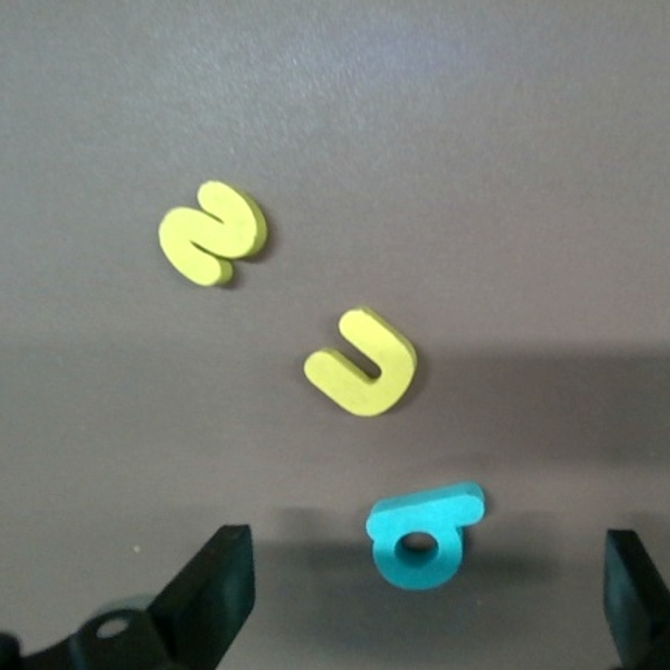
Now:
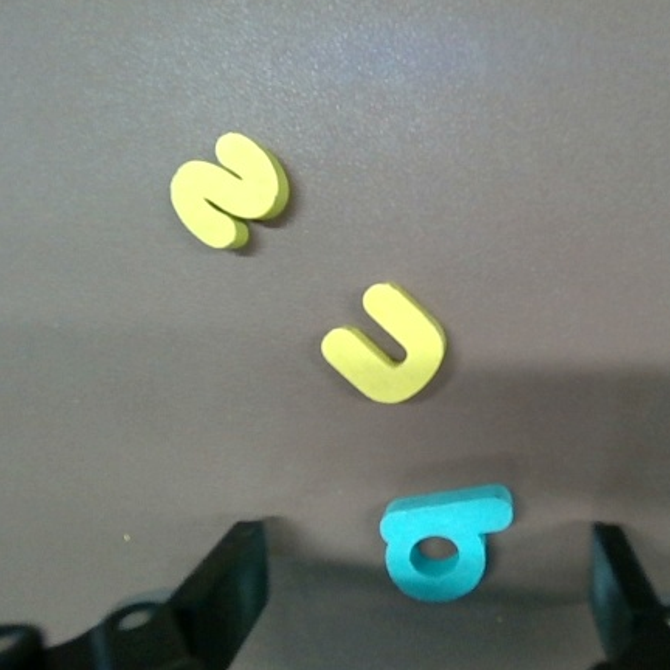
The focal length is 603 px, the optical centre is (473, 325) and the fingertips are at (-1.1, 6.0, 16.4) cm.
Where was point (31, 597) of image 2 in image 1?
[30, 597]
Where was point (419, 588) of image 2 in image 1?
[404, 578]
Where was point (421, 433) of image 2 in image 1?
[399, 439]
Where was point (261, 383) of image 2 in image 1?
[250, 403]
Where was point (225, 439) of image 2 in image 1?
[220, 454]
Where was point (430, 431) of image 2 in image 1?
[408, 436]
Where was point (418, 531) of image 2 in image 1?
[401, 527]
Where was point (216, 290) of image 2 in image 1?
[204, 321]
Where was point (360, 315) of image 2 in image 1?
[337, 338]
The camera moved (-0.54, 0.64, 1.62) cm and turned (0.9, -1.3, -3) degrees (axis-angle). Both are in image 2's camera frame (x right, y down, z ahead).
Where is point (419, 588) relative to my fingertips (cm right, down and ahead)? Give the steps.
Same point in image 1: (404, 578)
Lens distortion: small
Without the rotation = (404, 578) rotated by (-0.9, 1.3, 3) degrees = (404, 585)
Parallax in x = 404 - 419 = -15 px
Pixels from centre = 404 - 473 = -69 px
Depth = (focal length * move right - pixels from centre * move ahead) / parallax = (603 * (-0.54) - (-69) * 1.62) / (-15) = (-325.62 - (-111.78)) / (-15) = -213.84 / (-15) = 14.3 cm
Right of the camera = (x - centre x) * depth / focal length = (419 - 473) * 14.3 / 603 = -1.3 cm
Down from the camera = (y - centre y) * depth / focal length = (588 - 325) * 14.3 / 603 = 6.2 cm
From the fingertips = (right, down, depth) - fingertips = (-1.3, 6.2, 14.3) - (-1.1, 6.0, 16.4) = (-0.2, 0.2, -2.1) cm
Would the fingertips close on that exact spot? yes
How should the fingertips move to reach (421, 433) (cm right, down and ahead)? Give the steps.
Same point in image 1: (399, 439)
Lens distortion: small
Without the rotation = (399, 439) rotated by (-0.9, 1.3, 3) degrees = (407, 445)
Parallax in x = 407 - 421 = -14 px
Pixels from centre = 407 - 473 = -66 px
Depth = (focal length * move right - pixels from centre * move ahead) / parallax = (603 * (-0.54) - (-66) * 1.62) / (-14) = (-325.62 - (-106.92)) / (-14) = -218.7 / (-14) = 15.6 cm
Right of the camera = (x - centre x) * depth / focal length = (421 - 473) * 15.6 / 603 = -1.3 cm
Down from the camera = (y - centre y) * depth / focal length = (433 - 325) * 15.6 / 603 = 2.8 cm
From the fingertips = (right, down, depth) - fingertips = (-1.3, 2.8, 15.6) - (-1.1, 6.0, 16.4) = (-0.2, -3.2, -0.8) cm
Would the fingertips close on that exact spot? no
